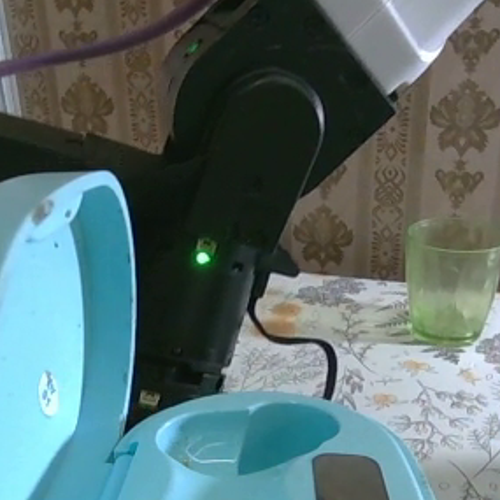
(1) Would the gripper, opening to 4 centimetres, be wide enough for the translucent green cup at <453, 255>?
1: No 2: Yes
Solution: 1
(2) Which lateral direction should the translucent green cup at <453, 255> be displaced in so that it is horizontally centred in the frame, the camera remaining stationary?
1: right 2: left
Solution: 2
